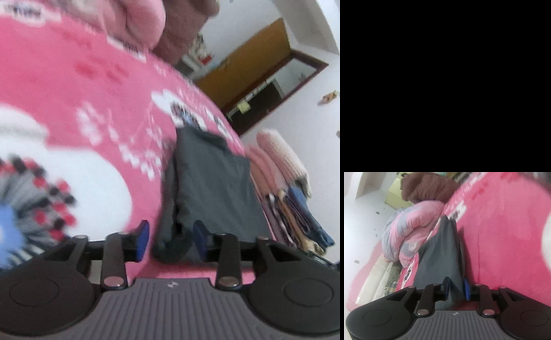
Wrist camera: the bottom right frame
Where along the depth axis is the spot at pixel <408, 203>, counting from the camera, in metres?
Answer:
2.229 m
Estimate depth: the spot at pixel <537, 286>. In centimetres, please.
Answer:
7.7 cm
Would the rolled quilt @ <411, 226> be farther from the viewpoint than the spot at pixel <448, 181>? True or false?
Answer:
false
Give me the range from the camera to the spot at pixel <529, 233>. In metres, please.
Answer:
0.110 m
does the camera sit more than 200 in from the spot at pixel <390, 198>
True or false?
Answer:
false
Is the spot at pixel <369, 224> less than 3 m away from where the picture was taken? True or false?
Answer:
true
